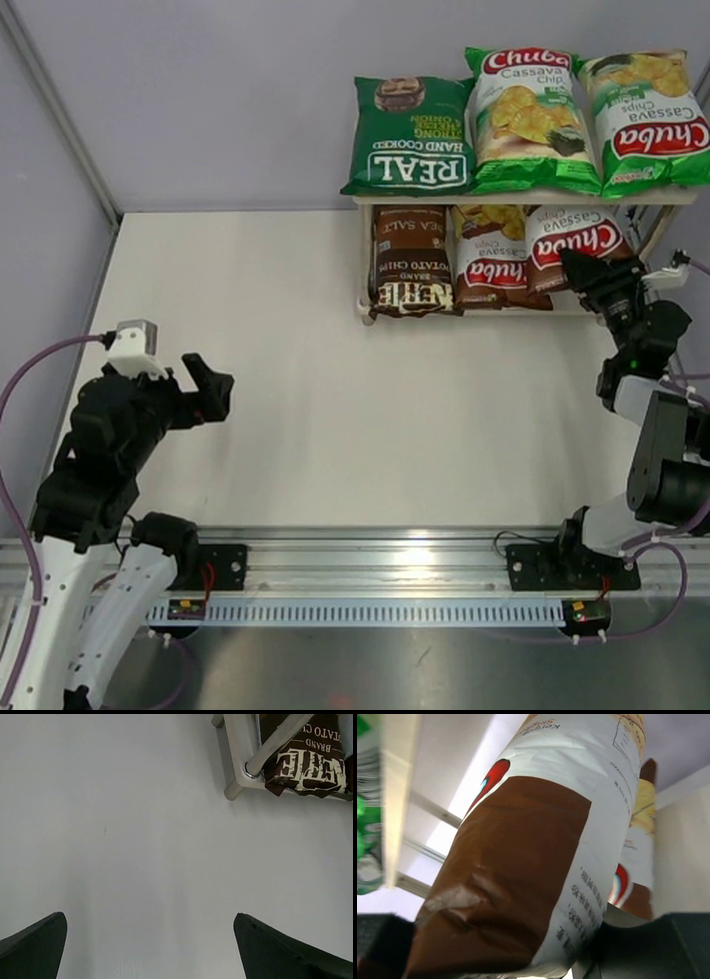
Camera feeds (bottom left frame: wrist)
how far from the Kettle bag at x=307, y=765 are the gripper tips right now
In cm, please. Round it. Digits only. 40
